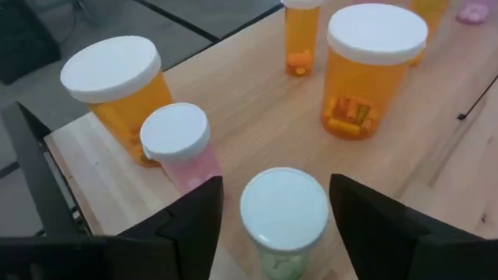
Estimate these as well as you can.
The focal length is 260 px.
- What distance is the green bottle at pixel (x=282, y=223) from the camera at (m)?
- About 0.072 meters
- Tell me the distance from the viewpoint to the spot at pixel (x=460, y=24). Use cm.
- About 23.3 centimeters
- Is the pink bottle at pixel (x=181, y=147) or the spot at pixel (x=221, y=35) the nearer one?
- The pink bottle at pixel (x=181, y=147)
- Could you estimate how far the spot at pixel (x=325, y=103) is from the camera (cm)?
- About 16.0 centimeters
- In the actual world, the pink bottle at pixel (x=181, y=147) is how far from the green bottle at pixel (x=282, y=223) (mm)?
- About 45 millimeters
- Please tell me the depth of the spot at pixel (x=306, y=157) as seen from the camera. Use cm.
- About 15.6 centimeters
